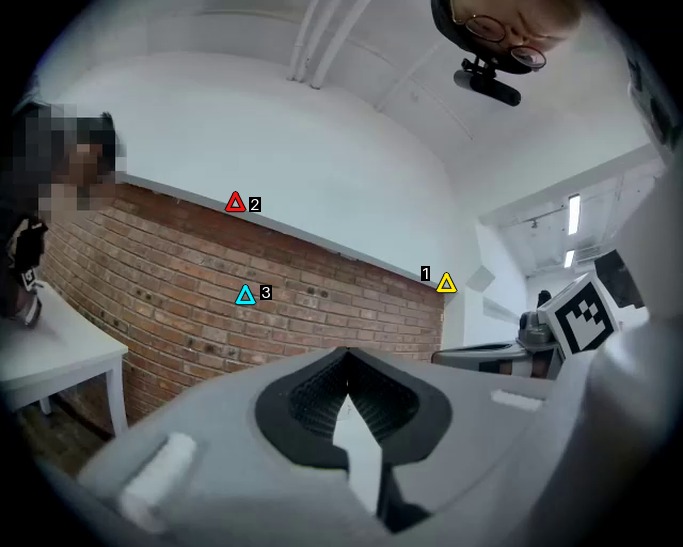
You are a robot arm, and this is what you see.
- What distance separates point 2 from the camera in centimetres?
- Roughly 53.5 cm
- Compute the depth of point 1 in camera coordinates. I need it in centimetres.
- Roughly 104.5 cm
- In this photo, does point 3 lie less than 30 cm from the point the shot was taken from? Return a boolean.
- False
